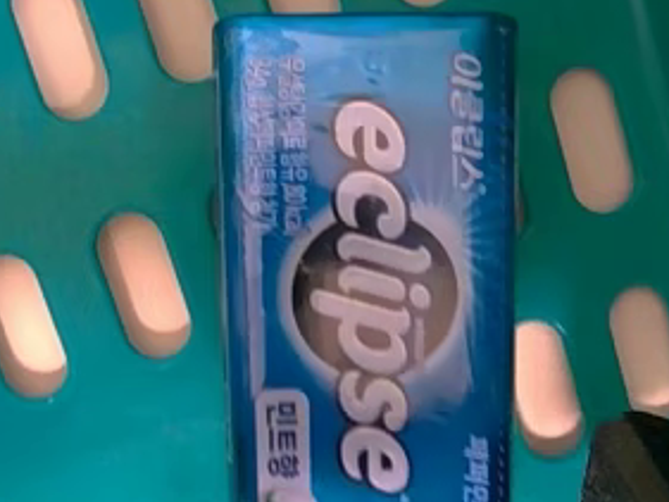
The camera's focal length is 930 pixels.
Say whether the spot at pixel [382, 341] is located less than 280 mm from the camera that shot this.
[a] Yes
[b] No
a
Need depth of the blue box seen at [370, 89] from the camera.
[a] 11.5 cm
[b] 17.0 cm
a
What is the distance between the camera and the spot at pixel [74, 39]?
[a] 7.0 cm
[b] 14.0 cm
b
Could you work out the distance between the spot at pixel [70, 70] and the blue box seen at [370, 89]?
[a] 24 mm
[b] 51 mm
b
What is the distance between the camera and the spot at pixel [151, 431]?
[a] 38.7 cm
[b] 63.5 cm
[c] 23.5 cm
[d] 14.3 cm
d
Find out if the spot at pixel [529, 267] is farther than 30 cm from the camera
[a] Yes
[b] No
b
